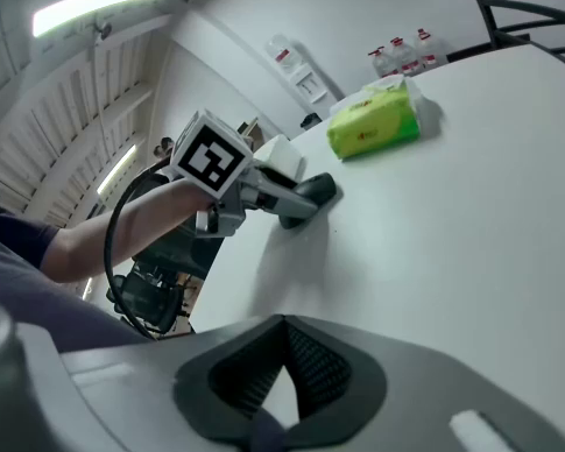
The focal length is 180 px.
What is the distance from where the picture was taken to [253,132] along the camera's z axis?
2.786 metres

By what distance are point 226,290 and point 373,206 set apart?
0.311 m

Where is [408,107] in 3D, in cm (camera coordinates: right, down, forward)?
(15.2, -14.7, 16.5)

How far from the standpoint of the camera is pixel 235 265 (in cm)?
36.8

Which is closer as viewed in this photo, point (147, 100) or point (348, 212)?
point (348, 212)

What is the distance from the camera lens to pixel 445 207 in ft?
0.415

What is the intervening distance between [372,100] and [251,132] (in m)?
3.034

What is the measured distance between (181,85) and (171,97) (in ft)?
1.184

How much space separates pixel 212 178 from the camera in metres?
0.176

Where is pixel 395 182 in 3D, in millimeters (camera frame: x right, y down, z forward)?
(133, -53, 184)

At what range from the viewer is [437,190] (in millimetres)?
140

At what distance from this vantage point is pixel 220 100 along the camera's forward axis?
2.425m

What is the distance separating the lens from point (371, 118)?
0.666 ft

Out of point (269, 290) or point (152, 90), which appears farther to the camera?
point (152, 90)

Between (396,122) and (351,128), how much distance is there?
0.210 feet

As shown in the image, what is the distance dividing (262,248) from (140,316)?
2.559 m

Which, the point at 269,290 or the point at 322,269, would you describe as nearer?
the point at 322,269

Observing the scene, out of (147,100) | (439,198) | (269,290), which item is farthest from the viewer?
(147,100)

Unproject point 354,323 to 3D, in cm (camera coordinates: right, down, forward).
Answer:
(6.5, 8.8, 13.9)

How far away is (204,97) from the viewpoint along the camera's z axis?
2422 mm

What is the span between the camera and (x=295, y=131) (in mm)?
2429

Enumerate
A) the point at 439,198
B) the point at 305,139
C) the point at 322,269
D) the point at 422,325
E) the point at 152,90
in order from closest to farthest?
the point at 422,325 < the point at 439,198 < the point at 322,269 < the point at 305,139 < the point at 152,90

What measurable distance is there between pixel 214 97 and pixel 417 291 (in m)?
3.331
